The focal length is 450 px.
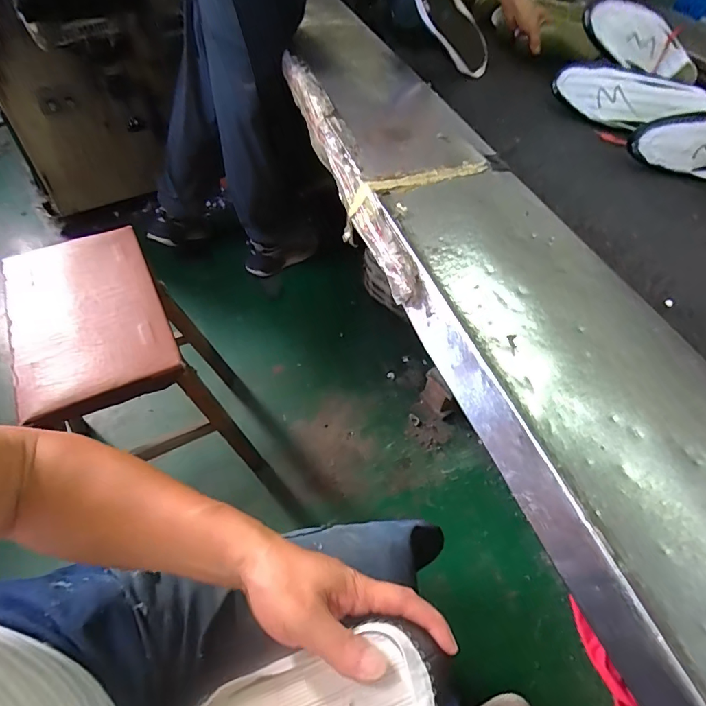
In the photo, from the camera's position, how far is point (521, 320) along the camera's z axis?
1.614 feet

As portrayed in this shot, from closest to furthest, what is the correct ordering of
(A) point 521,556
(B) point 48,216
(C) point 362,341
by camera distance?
(A) point 521,556
(C) point 362,341
(B) point 48,216

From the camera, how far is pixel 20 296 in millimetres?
731

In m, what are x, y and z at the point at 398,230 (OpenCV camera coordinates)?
(0.059, -0.162, 0.581)

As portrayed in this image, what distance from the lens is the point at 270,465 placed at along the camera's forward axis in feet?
3.67

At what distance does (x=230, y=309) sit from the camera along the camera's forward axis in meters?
1.34

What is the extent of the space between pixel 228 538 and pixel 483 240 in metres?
0.45

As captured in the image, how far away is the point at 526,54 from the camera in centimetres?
115.3

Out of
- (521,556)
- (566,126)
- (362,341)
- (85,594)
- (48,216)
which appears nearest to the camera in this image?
(85,594)

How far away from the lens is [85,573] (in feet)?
1.47

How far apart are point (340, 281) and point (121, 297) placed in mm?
830

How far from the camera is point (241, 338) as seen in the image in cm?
129.6

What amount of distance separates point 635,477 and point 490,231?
33.7 cm

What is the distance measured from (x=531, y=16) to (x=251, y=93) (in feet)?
2.33

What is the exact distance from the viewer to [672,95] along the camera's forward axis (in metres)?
0.87

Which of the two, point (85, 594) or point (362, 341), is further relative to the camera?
point (362, 341)

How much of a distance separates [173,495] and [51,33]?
1303 millimetres

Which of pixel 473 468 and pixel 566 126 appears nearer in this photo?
pixel 566 126

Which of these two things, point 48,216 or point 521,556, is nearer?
point 521,556

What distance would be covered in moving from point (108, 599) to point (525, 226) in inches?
25.04

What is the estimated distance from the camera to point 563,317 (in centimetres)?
49.5

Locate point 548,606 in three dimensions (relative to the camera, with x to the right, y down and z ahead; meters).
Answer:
(0.403, 0.523, 0.952)

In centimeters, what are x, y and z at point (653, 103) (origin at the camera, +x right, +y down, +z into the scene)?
(58.1, -48.4, 86.3)
